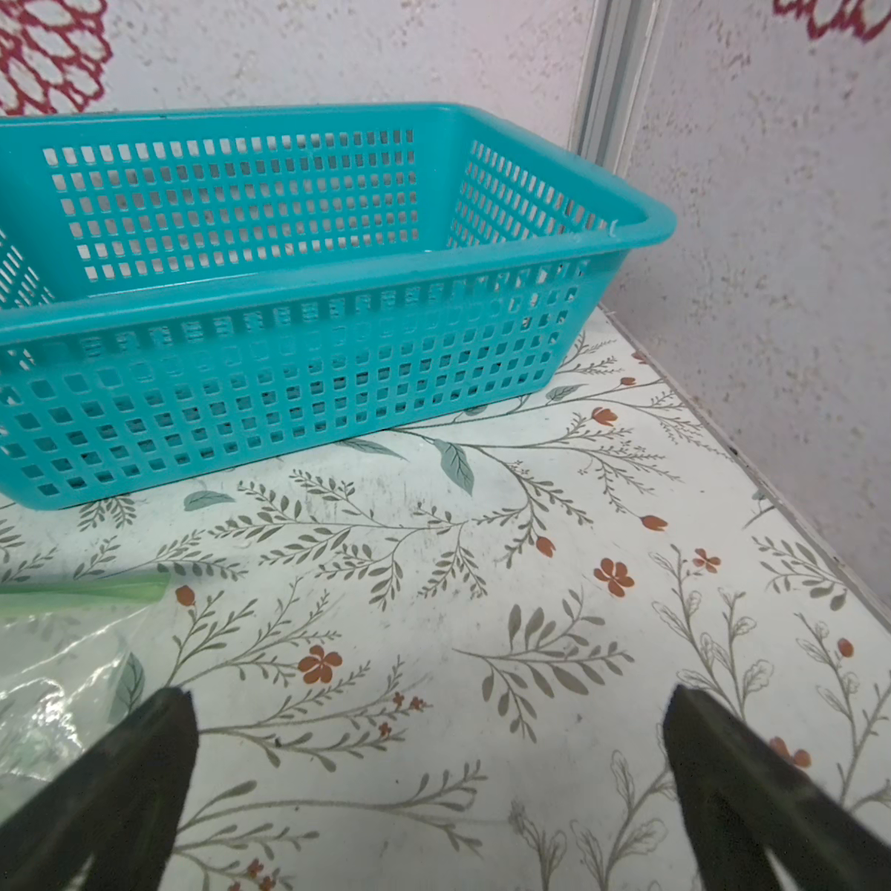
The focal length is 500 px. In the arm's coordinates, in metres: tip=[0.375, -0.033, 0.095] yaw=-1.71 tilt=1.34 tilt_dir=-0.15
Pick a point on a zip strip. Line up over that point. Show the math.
Zip strip: pixel (34, 599)
Where the gripper would land: (429, 851)
Gap right in the picture: about -0.154 m
Gap up in the picture: about 0.069 m
Picture right, in the arm's axes = (cos(yaw), sin(yaw)) = (cos(-1.71), sin(-1.71)) = (-0.139, -0.990)
Picture up, in the arm's axes = (-sin(yaw), cos(yaw)) = (0.990, -0.139)
Move = gap right * picture right + gap up * picture up = -0.154 * (-0.139, -0.990) + 0.069 * (0.990, -0.139) = (0.090, 0.143) m
New position = tip + move = (0.375, -0.033) + (0.090, 0.143) = (0.465, 0.110) m
Distance to move = sqrt(0.090^2 + 0.143^2) = 0.169 m
Lined up before moving (within 0.02 m)? 0.169 >= 0.02, so no
